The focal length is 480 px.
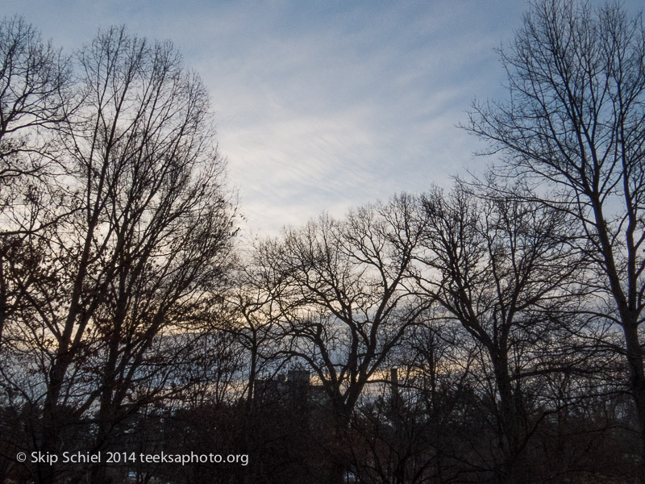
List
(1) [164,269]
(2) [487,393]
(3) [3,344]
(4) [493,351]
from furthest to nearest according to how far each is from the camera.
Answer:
(4) [493,351] > (2) [487,393] > (1) [164,269] > (3) [3,344]

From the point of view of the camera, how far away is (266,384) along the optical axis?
12328 millimetres

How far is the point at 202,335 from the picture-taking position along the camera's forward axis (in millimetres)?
10516

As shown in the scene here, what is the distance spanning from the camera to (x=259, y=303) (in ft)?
46.2

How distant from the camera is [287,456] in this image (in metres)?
12.8

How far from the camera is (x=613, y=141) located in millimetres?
10625

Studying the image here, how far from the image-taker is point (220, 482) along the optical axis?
10.7 meters

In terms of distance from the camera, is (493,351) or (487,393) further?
(493,351)

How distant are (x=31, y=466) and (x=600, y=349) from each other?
10.3 m

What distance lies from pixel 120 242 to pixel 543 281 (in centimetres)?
923

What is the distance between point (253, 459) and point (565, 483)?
377 inches

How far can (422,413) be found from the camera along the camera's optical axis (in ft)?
31.8

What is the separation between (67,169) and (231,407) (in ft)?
21.5

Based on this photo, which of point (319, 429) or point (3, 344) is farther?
point (319, 429)

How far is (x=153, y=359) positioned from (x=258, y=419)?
4254 mm

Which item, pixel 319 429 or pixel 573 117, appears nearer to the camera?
pixel 573 117

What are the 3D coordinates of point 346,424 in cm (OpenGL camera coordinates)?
(53, -405, -1066)

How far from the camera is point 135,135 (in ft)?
35.3

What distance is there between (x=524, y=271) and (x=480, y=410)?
4.02m

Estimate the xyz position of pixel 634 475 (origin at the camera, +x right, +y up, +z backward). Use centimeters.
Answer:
(834, -623, -1281)

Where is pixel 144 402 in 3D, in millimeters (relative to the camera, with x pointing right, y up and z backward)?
(-3017, -2716, -8148)

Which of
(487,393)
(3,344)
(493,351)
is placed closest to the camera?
(3,344)

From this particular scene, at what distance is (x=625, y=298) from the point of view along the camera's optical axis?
9906 mm
